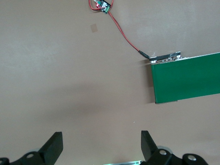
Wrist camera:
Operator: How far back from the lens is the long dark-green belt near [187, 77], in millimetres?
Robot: Around 479 millimetres.
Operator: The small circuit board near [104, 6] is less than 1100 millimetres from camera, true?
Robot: yep
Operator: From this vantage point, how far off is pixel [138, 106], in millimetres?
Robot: About 587 millimetres from the camera.
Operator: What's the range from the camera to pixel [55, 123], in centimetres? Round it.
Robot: Roughly 63 centimetres from the viewpoint.
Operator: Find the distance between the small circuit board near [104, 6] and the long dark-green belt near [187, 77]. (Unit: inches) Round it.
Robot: About 16 inches, straight-line.
